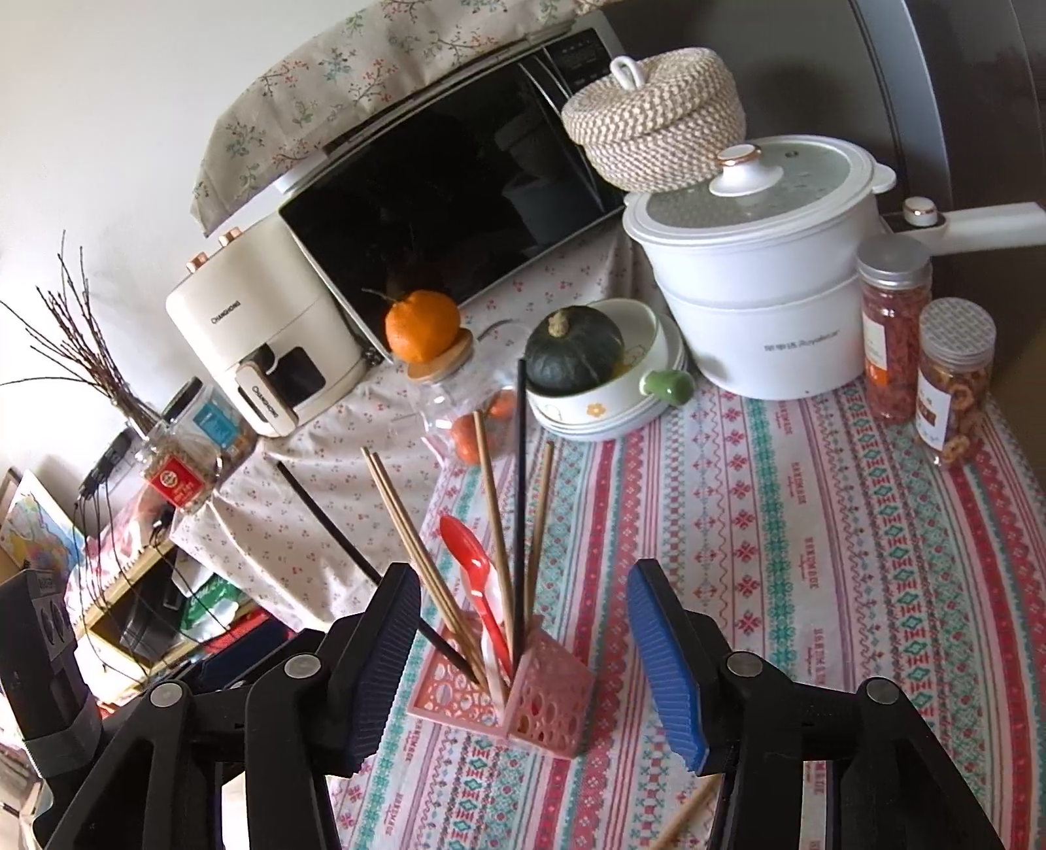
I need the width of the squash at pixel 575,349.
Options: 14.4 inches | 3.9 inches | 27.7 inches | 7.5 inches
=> 3.9 inches
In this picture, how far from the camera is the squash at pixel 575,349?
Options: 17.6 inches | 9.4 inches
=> 17.6 inches
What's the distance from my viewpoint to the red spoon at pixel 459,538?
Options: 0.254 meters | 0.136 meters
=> 0.254 meters
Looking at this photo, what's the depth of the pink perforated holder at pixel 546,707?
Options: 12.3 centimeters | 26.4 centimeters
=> 26.4 centimeters
